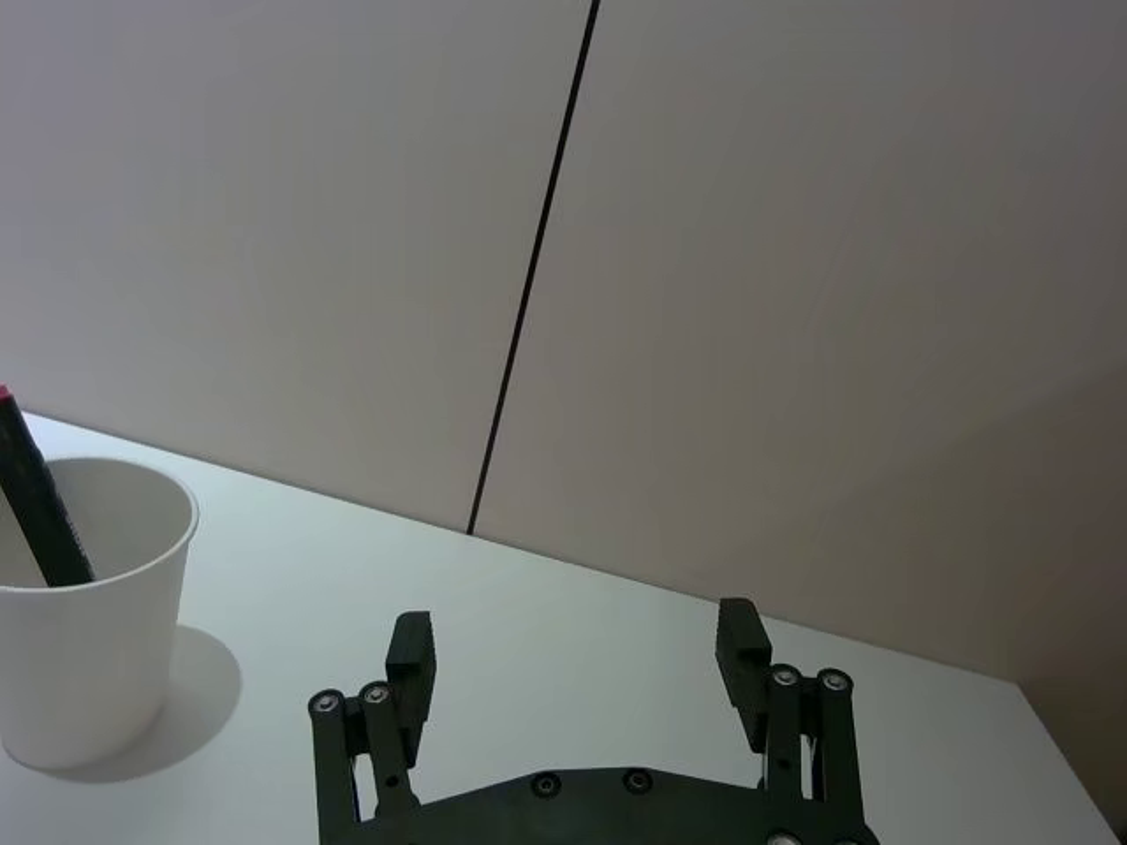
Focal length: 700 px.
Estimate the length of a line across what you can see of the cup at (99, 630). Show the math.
Physical size ≈ 13.2 cm
Endpoints: (99, 458), (99, 757)
Size in pixels = 757 - 458 = 299 px
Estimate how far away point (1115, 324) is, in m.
0.396
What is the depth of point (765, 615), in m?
0.518
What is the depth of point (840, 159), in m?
0.378
